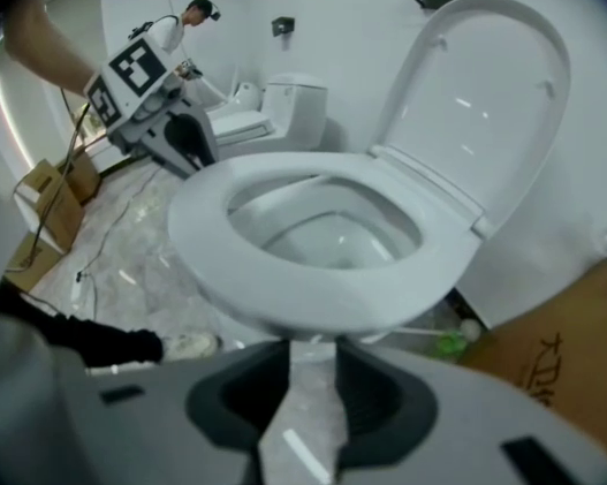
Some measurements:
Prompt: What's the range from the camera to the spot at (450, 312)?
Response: 60.4 cm.

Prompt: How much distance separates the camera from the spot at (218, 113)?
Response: 123.8 cm.

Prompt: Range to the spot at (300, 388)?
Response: 45.8 cm.

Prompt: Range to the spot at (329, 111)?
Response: 89.6 cm.

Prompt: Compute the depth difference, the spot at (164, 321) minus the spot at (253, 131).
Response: -13.6 cm.

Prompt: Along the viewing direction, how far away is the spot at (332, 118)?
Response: 90.0 cm.

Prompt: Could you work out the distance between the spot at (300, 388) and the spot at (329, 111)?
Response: 134.3 cm.

